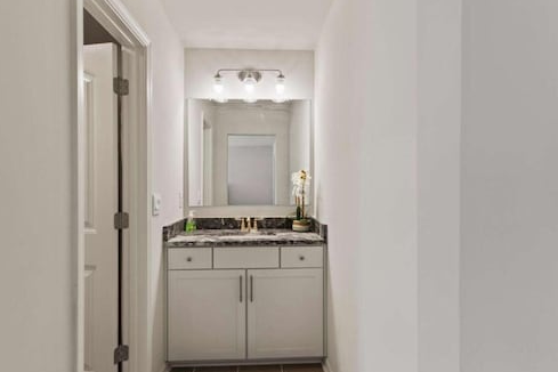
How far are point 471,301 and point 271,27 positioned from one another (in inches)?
103

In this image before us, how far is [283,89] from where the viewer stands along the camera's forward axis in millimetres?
3402

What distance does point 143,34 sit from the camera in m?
2.11

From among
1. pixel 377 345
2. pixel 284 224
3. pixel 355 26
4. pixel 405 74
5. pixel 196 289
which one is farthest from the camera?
pixel 284 224

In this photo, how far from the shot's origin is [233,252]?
2718 mm

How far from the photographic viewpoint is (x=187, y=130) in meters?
3.34

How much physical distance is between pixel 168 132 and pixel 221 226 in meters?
1.03

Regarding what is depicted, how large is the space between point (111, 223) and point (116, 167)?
0.32 m

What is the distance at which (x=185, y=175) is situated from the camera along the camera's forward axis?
3313 mm

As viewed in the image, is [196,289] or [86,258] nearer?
[86,258]

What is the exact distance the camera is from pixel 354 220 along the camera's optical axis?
1.86 m

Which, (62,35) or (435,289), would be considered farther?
(62,35)

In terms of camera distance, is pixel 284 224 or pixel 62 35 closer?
pixel 62 35

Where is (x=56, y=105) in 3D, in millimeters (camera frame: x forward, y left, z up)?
(1228, 737, 266)

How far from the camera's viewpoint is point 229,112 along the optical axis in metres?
3.46

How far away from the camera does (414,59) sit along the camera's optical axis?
1.11 m

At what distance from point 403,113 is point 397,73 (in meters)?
0.15

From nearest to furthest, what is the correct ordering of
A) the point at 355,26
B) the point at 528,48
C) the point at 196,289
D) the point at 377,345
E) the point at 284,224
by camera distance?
the point at 528,48 → the point at 377,345 → the point at 355,26 → the point at 196,289 → the point at 284,224

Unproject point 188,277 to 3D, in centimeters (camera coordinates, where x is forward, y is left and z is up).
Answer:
(268, 65, -66)

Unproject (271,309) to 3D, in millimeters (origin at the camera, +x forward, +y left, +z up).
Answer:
(2743, 60, -909)

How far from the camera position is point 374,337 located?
1513 millimetres

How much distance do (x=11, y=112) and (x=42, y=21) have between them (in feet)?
1.13

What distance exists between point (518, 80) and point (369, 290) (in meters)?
1.03
